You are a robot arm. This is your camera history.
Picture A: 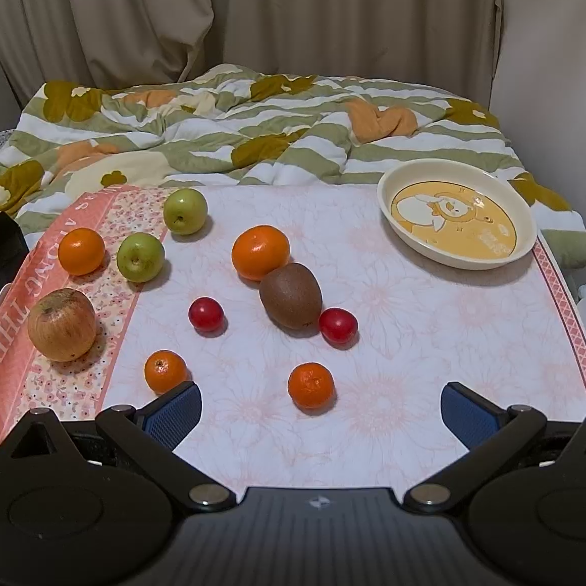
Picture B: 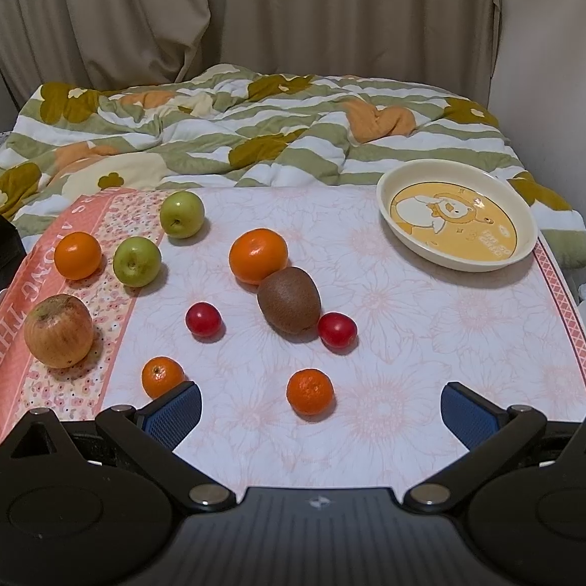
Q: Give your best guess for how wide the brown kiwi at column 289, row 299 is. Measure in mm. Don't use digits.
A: Fifty-two millimetres
